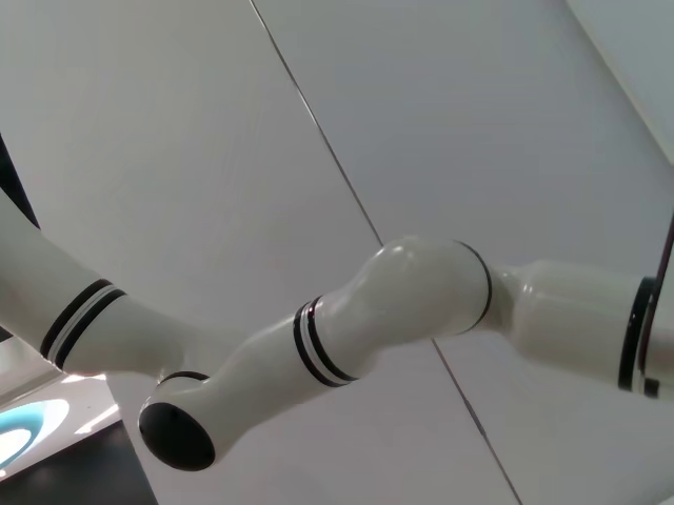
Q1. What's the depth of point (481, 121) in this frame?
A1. 34.4 in

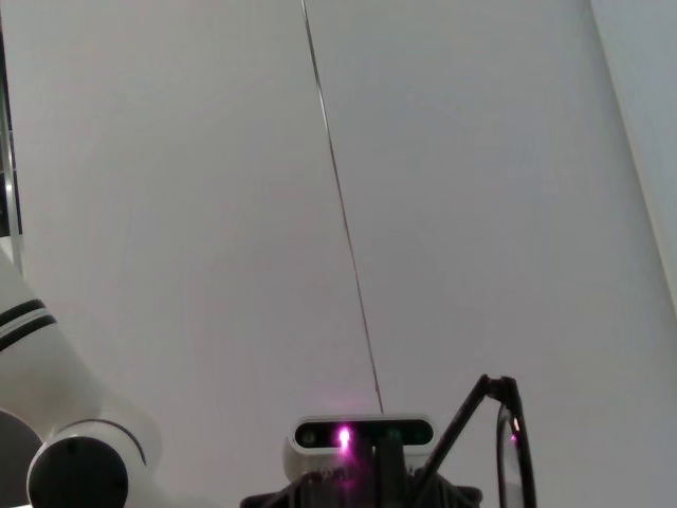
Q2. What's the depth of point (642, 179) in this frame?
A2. 33.0 in

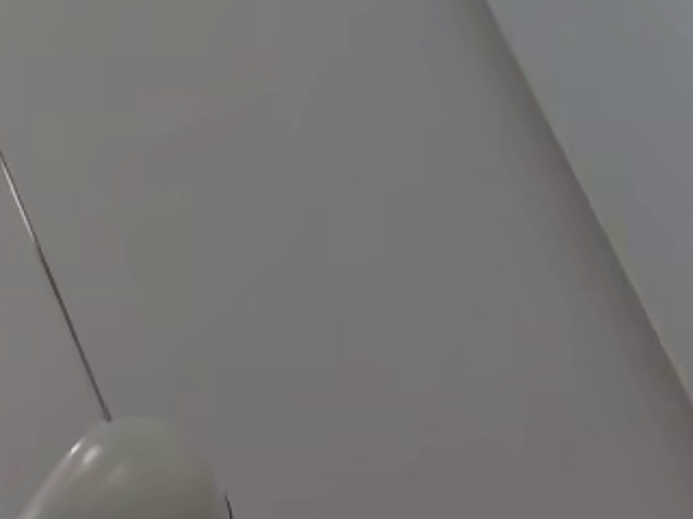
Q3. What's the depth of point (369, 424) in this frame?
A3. 35.8 in

